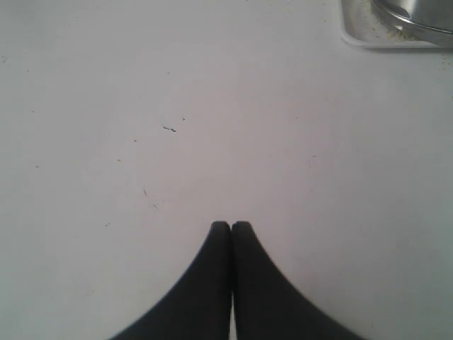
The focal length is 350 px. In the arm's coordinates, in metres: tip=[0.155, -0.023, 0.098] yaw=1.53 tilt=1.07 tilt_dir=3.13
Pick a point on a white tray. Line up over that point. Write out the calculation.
White tray: at (362, 30)
Spot straight below the gripper: (239, 333)
Offset right in the picture ≈ 0.144 m
Offset up in the picture ≈ 0.303 m
Picture right, in the arm's axes = (cos(yaw), sin(yaw)) = (cos(1.53), sin(1.53)) = (0.041, 0.999)
Picture up, in the arm's axes = (-sin(yaw), cos(yaw)) = (-0.999, 0.041)
Move = offset right × picture right + offset up × picture up = 0.144 × (0.041, 0.999) + 0.303 × (-0.999, 0.041) = (-0.297, 0.156) m
Goal = tip + move = (0.155, -0.023) + (-0.297, 0.156) = (-0.142, 0.133) m
Distance to move = √((-0.297)² + 0.156²) = 0.335 m
Already lined up (within 0.02 m)? 0.335 ≥ 0.02, so no
